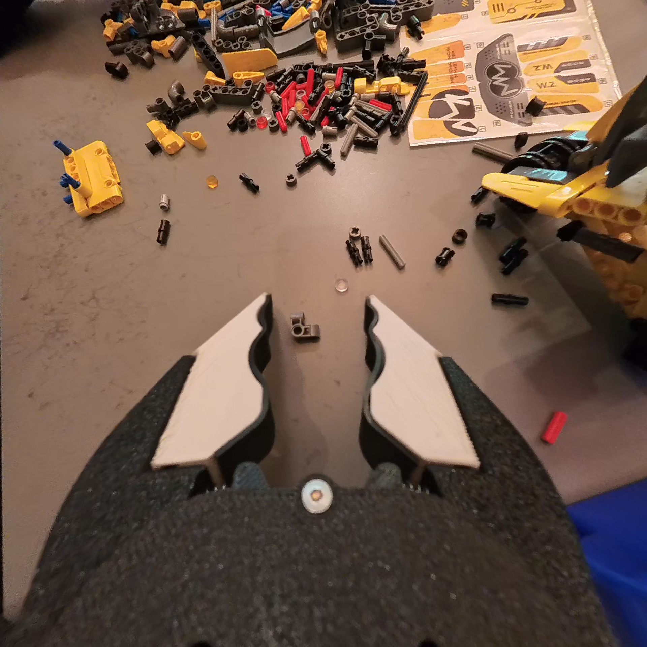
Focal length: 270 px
Question: At what distance from the camera does the spot at (25, 142) appear?
Answer: around 8.8 in

Question: What's the range from the camera to the spot at (128, 392)?
Answer: around 6.3 in

Question: Estimate how far from the lens the spot at (551, 443) is.
Answer: around 4.9 in

Question: Could you figure out which of the spot at (591, 417) and the spot at (369, 183) is farther away?
Answer: the spot at (369, 183)

Question: Give the depth of the spot at (99, 251) relative to the camera.
Answer: around 7.4 in

Question: How much distance separates the camera from the spot at (601, 268)?
Answer: around 5.2 in

Question: Determine the distance from the spot at (551, 443) to the spot at (369, 183).
Answer: around 6.8 in

